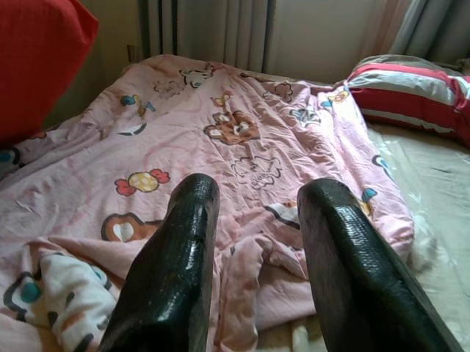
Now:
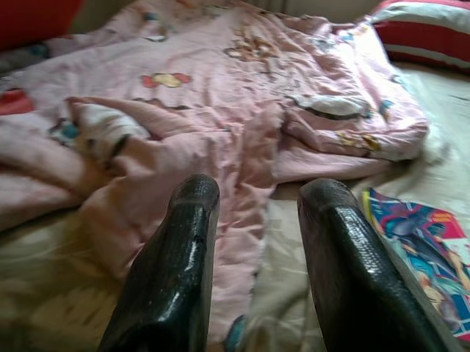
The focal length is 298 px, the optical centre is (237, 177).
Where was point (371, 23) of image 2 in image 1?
[349, 89]
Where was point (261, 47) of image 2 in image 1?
[241, 124]
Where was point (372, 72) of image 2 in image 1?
[354, 149]
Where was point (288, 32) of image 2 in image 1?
[269, 99]
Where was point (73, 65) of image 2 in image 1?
[42, 185]
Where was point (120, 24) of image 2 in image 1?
[96, 113]
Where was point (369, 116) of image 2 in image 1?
hidden
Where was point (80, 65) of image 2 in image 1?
[49, 183]
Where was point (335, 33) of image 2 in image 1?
[315, 95]
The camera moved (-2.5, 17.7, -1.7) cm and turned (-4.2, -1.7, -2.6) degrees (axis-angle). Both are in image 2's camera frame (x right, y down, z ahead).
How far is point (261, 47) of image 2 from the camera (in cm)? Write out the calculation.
Same point in image 1: (241, 124)
Lens distortion: small
With the camera's turn undone = (241, 124) rotated by (4.2, 1.7, 2.6) degrees = (253, 102)
Parallax in y = 102 - 47 = 55 px
Pixels from centre = 102 - 177 = -75 px
Depth = (focal length * move down - pixels from centre * move ahead) / parallax = (298 * 17.7 - (-75) * (-1.7)) / 55 = (5274.6 - 127.5) / 55 = 5147.1 / 55 = 93.6 cm
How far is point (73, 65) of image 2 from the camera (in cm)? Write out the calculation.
Same point in image 1: (42, 185)
Lens distortion: small
With the camera's turn undone = (42, 185) rotated by (4.2, 1.7, 2.6) degrees = (54, 155)
Parallax in y = 155 - 65 = 90 px
Pixels from centre = 155 - 177 = -22 px
Depth = (focal length * move down - pixels from centre * move ahead) / parallax = (298 * 17.7 - (-22) * (-1.7)) / 90 = (5274.6 - 37.4) / 90 = 5237.2 / 90 = 58.2 cm
